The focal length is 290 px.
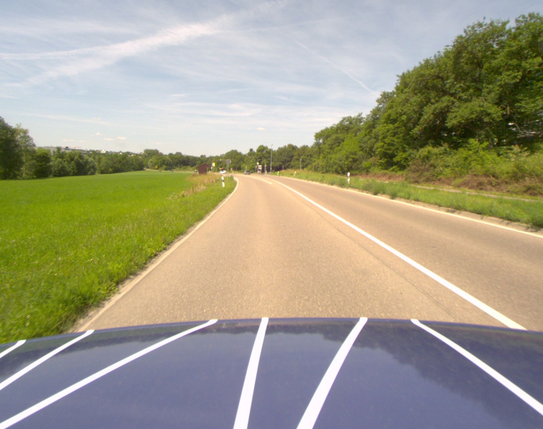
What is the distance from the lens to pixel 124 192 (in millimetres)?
26603

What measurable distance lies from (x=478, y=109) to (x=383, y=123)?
1501 centimetres

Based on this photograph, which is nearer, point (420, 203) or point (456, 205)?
point (456, 205)

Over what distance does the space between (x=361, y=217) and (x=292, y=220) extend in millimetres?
2354

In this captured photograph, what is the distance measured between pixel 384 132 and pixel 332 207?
21.5 m

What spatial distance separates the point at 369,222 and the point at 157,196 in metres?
17.7

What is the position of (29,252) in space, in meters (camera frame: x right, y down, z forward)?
(-5.19, 0.78, 6.32)

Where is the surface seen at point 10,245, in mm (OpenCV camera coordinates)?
(-6725, 751, 7558)

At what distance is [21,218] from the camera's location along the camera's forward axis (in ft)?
40.4

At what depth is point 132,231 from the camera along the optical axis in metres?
8.41

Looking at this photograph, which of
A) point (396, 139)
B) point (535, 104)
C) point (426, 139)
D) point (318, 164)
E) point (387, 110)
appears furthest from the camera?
point (318, 164)

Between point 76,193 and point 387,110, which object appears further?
point 387,110

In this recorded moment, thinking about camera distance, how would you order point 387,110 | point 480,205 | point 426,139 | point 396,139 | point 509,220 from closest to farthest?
point 509,220
point 480,205
point 426,139
point 396,139
point 387,110

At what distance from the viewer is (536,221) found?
6.64m

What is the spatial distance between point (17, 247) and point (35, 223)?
440 cm

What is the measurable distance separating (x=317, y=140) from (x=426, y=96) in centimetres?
5114

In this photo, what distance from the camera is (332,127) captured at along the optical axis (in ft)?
225

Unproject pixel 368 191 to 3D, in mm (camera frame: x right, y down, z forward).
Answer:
(5809, -1472, 17709)

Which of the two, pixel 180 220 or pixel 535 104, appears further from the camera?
pixel 535 104

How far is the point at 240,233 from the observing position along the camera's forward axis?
794 centimetres

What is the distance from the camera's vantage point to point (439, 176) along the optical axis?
65.2 ft

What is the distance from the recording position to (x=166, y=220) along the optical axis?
9.91 m

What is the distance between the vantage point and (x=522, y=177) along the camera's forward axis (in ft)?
44.1
